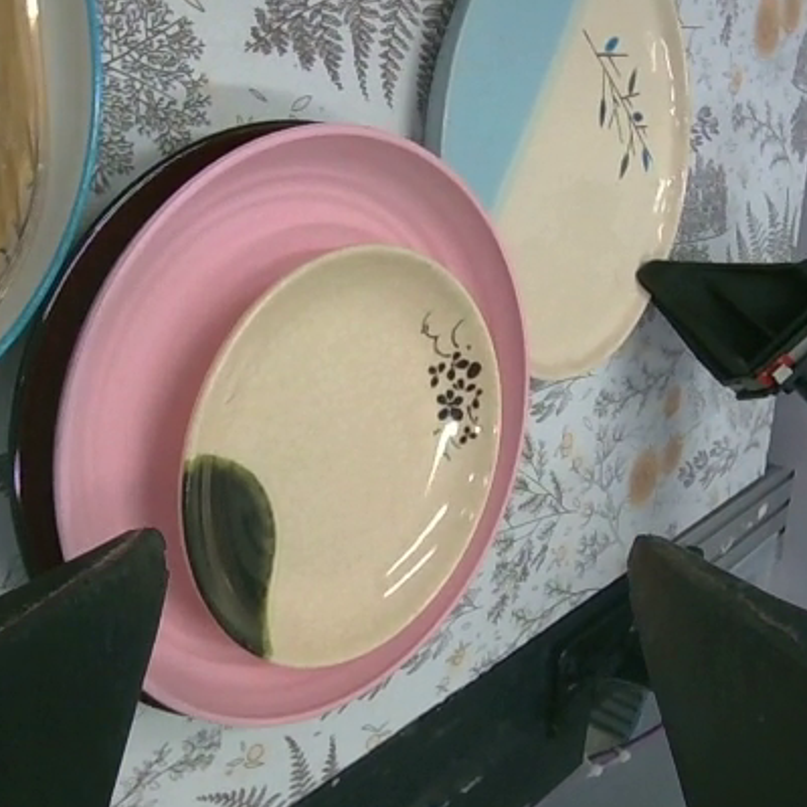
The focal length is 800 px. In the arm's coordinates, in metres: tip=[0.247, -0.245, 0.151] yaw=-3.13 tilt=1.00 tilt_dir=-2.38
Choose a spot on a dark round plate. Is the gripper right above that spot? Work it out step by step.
Dark round plate: at (39, 389)
Going straight down, the gripper lands at: (123, 457)
Gap right in the image ≈ -0.020 m
Gap up in the image ≈ 0.020 m
Image right, in the arm's axes = (cos(yaw), sin(yaw)) = (cos(-3.13), sin(-3.13)) = (-1.000, -0.012)
Image up, in the arm's axes = (-sin(yaw), cos(yaw)) = (0.012, -1.000)
Move = gap right × image right + gap up × image up = -0.020 × (-1.000, -0.012) + 0.020 × (0.012, -1.000) = (0.020, -0.020) m
Target = tip + move = (0.247, -0.245) + (0.020, -0.020) = (0.267, -0.265) m
Distance to move = √(0.020² + (-0.020)²) = 0.028 m
Lined up (within 0.02 m)? 0.028 ≥ 0.02, so no
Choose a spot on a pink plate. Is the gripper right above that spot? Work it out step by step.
Pink plate: at (312, 191)
Going straight down, the gripper lands at: (123, 457)
Gap right in the image ≈ 0.070 m
Gap up in the image ≈ 0.070 m
Image right, in the arm's axes = (cos(yaw), sin(yaw)) = (cos(-3.13), sin(-3.13)) = (-1.000, -0.012)
Image up, in the arm's axes = (-sin(yaw), cos(yaw)) = (0.012, -1.000)
Move = gap right × image right + gap up × image up = 0.070 × (-1.000, -0.012) + 0.070 × (0.012, -1.000) = (-0.069, -0.071) m
Target = tip + move = (0.247, -0.245) + (-0.069, -0.071) = (0.178, -0.316) m
Distance to move = √((-0.069)² + (-0.071)²) = 0.099 m
Lined up (within 0.02 m)? 0.099 ≥ 0.02, so no
